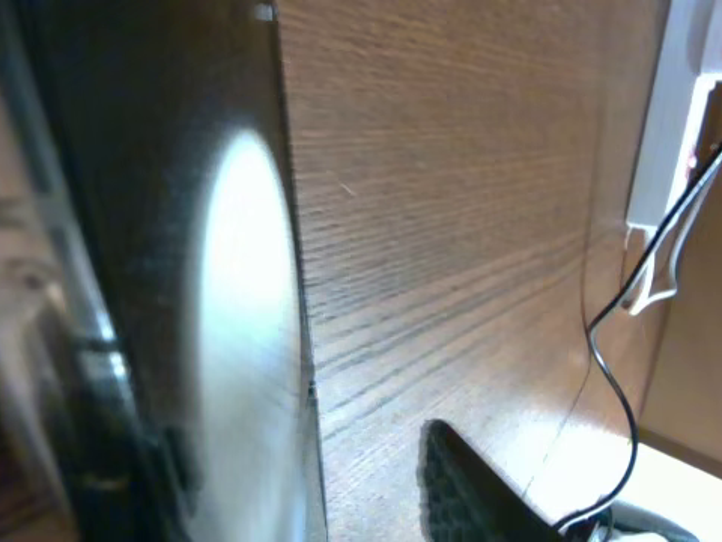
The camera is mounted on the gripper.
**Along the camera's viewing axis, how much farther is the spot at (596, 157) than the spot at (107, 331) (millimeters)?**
196 millimetres

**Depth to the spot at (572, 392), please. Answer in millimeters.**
354 millimetres

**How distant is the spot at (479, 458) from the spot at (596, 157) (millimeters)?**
241 millimetres

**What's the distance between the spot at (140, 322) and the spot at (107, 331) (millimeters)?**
5 millimetres

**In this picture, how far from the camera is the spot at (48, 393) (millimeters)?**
69 millimetres

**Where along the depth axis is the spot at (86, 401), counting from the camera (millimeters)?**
73 millimetres

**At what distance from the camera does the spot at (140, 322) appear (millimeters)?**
77 millimetres

